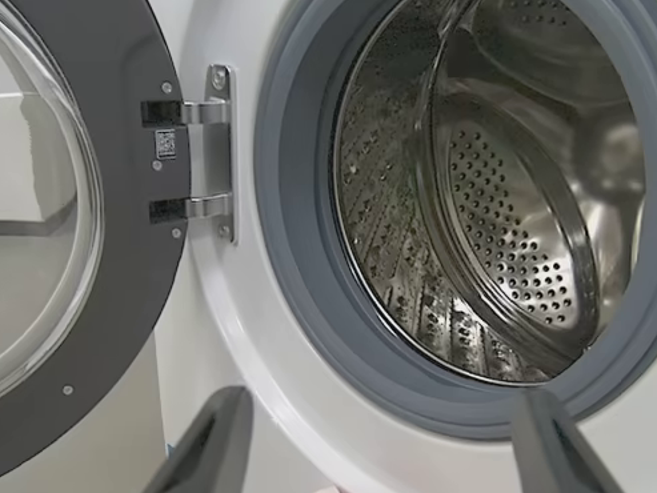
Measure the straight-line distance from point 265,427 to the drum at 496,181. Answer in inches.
The distance is about 17.3 in.

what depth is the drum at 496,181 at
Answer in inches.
It's roughly 32.7 in from the lens.

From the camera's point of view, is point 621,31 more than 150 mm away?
Yes

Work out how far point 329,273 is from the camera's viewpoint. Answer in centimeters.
The depth is 59.0 cm.

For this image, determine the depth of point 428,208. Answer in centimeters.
Looks like 87.5 cm.

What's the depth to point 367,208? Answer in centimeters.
About 80.2 cm.

